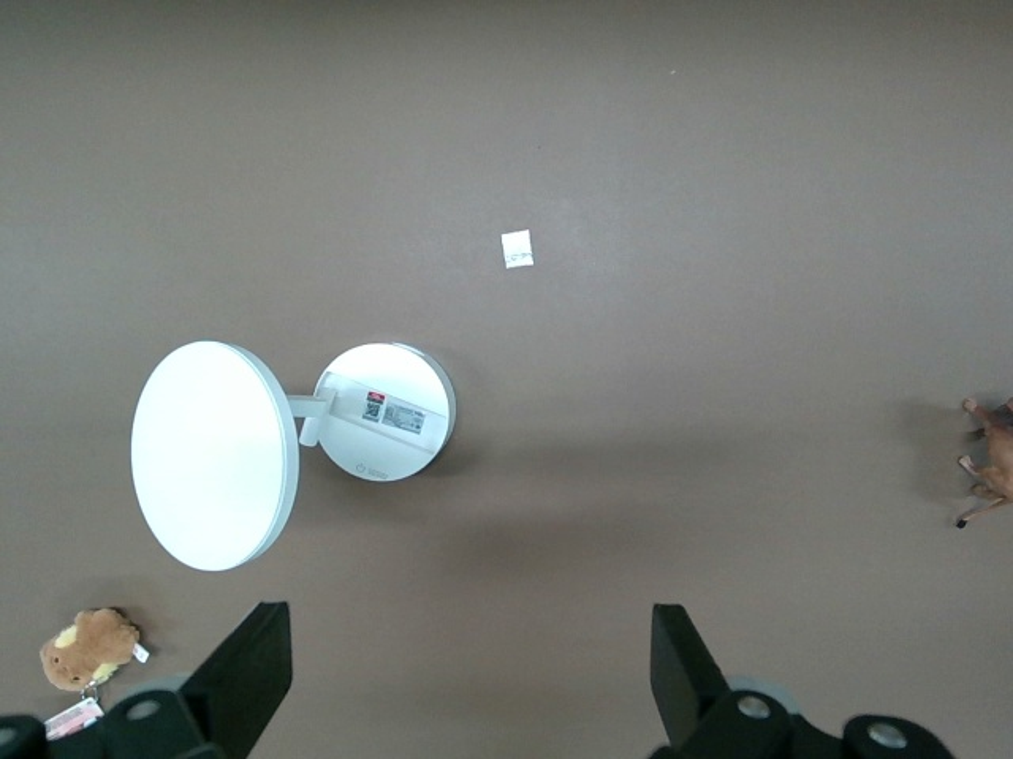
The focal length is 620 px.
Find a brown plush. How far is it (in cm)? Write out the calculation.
Pixel: (83, 657)
Edges: (69, 628), (110, 674)
Span in pixels = sqrt((110 - 69)^2 + (674 - 628)^2) = 62 px
Actual span ≈ 5.6 cm
Depth = focal length * actual span / span in pixels = 620 * 5.6 / 62 = 56.0 cm
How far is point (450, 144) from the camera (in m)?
0.523
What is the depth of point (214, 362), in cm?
30.8
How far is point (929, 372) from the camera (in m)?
0.517
